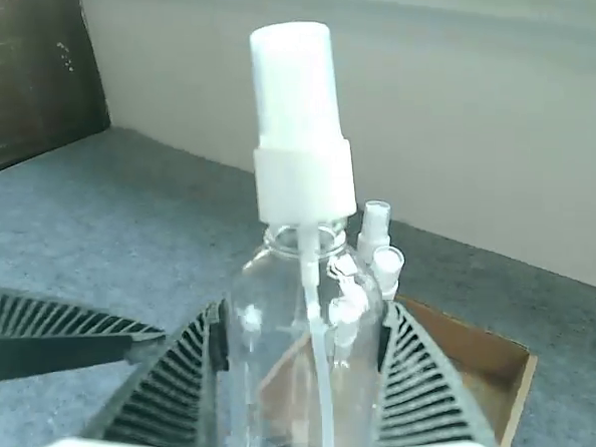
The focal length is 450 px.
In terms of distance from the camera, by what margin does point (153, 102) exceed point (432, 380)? by 587mm
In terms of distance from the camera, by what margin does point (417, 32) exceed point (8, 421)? by 101mm
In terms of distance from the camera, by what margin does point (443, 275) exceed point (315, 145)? by 370mm
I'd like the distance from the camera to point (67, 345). About 135mm.
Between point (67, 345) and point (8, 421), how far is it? roughly 259mm
